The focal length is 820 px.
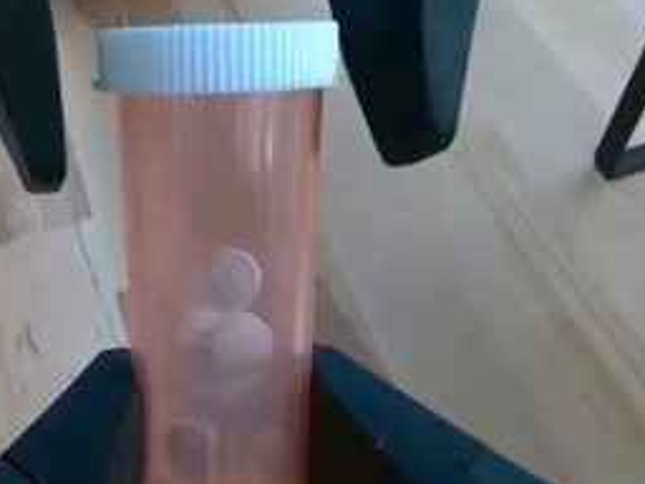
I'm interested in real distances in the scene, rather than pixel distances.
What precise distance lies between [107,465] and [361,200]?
0.283 meters

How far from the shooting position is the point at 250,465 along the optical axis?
3.68 inches

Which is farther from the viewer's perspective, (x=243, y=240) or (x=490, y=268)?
(x=490, y=268)

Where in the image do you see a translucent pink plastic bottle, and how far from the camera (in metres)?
(212,293), 0.090 metres

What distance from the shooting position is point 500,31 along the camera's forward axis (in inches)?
16.03

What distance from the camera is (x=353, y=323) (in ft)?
1.038

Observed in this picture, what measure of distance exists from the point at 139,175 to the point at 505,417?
235 mm

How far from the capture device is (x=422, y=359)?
0.310 meters

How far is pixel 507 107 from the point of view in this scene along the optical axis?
1.248 ft

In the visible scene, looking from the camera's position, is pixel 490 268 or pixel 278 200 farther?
pixel 490 268

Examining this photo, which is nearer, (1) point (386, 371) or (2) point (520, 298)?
(1) point (386, 371)

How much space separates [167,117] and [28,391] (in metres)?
0.237

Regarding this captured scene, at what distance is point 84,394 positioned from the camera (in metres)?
0.087

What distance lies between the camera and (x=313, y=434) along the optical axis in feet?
0.310

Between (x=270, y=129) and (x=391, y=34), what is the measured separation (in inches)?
0.87

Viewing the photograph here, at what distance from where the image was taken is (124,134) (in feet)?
0.297

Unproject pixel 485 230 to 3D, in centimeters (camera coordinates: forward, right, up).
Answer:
(34.3, 6.2, 0.4)

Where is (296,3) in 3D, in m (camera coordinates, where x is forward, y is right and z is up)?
(0.416, -0.014, 0.120)
